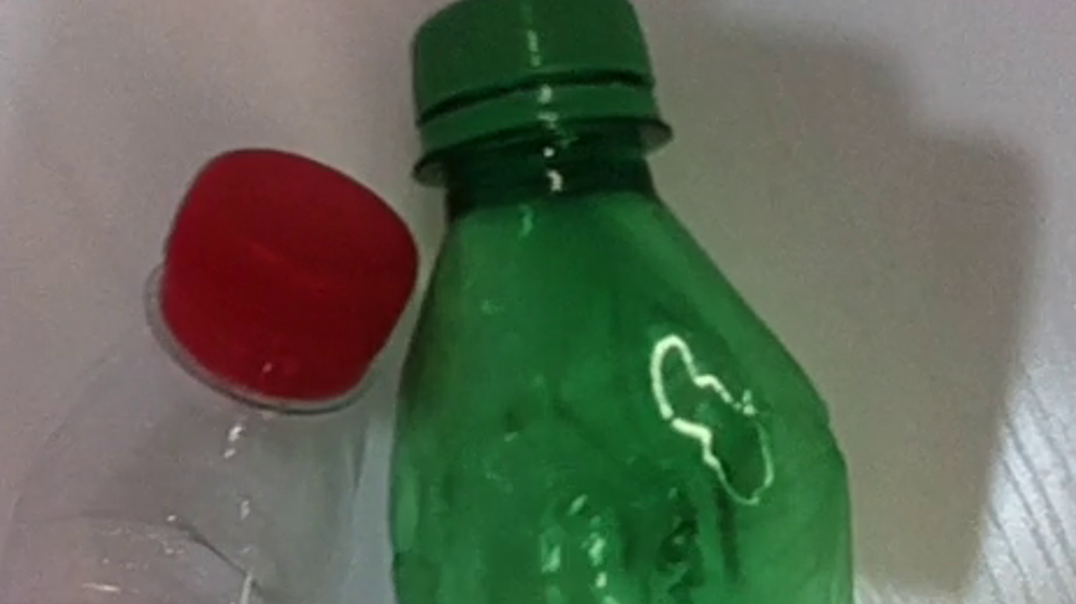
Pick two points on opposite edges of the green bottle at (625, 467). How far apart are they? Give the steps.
Actual span ≈ 5.9 cm
Endpoints: (393, 471), (841, 464)
Span in pixels = √((841 - 393)² + (471 - 464)²) = 448 px
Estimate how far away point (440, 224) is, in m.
0.12
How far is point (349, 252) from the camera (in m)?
0.09
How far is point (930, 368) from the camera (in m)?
0.11
